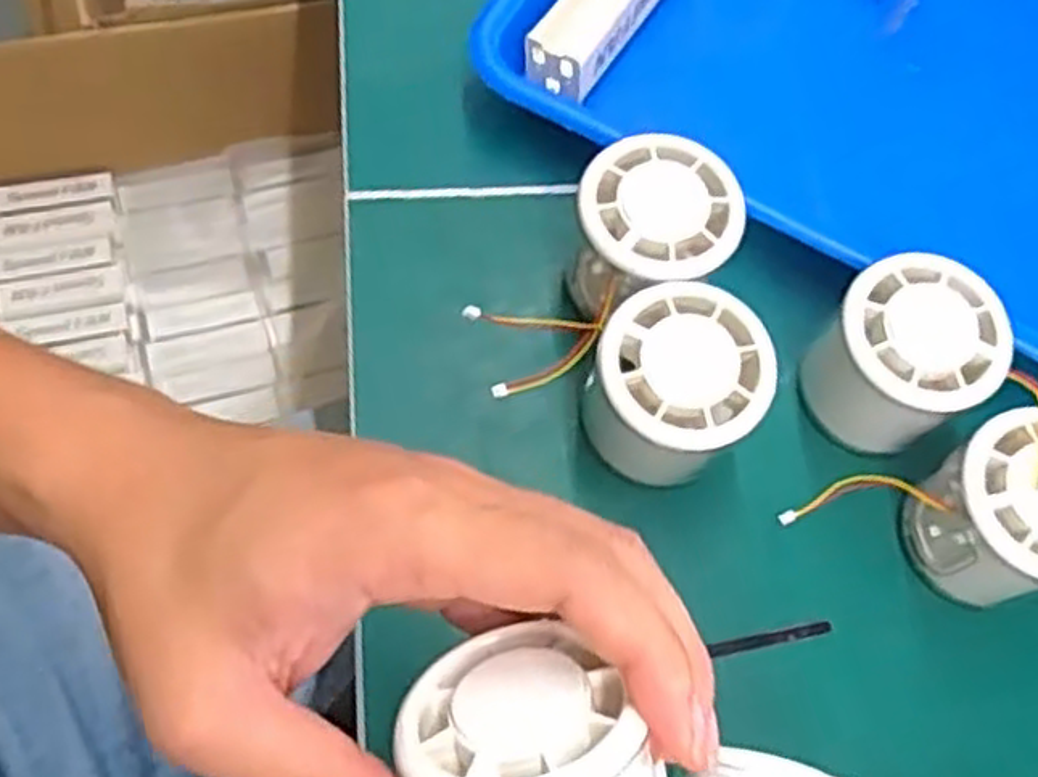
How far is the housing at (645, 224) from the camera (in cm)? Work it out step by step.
Edge pixels: (625, 137), (625, 297)
Real size ≈ 5.9 cm
Apparent size = 297 - 137 = 160 px
Focal length ≈ 1040 px
Depth = focal length * real size / apparent size = 1040 * 5.9 / 160 = 38.4 cm
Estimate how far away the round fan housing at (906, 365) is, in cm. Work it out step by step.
Edge pixels: (800, 363), (1012, 363)
Real size ≈ 7.6 cm
Apparent size = 1012 - 800 = 212 px
Depth = focal length * real size / apparent size = 1040 * 7.6 / 212 = 37.3 cm
